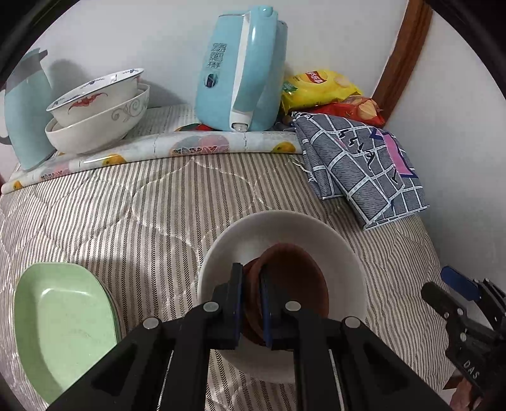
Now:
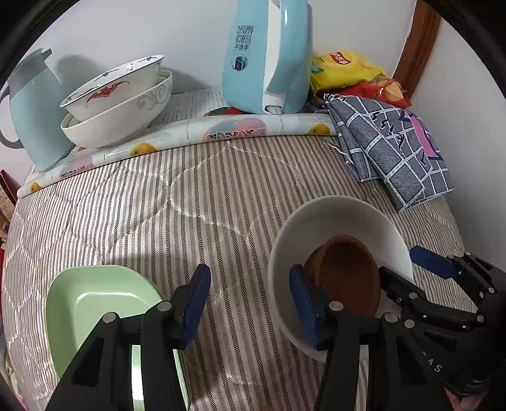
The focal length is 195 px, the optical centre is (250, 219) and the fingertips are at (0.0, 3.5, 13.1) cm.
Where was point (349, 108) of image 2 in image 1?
[314, 126]
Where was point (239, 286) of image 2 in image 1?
[185, 295]
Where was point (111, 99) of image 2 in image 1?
[90, 109]
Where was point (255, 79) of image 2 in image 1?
[224, 96]
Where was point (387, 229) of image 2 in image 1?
[337, 244]
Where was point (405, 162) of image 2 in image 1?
[370, 178]
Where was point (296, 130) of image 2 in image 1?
[260, 148]
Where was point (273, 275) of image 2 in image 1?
[203, 282]
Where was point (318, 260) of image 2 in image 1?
[257, 268]
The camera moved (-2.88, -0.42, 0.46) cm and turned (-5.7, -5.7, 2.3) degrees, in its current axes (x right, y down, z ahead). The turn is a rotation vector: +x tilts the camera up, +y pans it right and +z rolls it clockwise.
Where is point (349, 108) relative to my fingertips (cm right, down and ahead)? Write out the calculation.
Same point in image 1: (314, 126)
Lens distortion: too large to triangulate
Depth ≈ 20.4 cm
Right of the camera ≈ 13.3 cm
Down from the camera ≈ -14.8 cm
From the fingertips = (right, down, depth) − fingertips = (13.3, -14.8, 20.4) − (0.0, 3.5, 13.1) = (13.3, -18.3, 7.3) cm
Between the fingers? no
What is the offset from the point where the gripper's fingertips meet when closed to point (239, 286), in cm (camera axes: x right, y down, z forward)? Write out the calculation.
Same point in image 1: (185, 295)
Lens distortion: too large to triangulate
Depth ≈ 16.1 cm
Right of the camera ≈ -0.9 cm
Down from the camera ≈ 5.7 cm
From the fingertips = (right, down, depth) − fingertips = (-0.9, 5.7, 16.1) − (0.0, 3.5, 13.1) = (-0.9, 2.2, 3.0) cm
Between the fingers? no
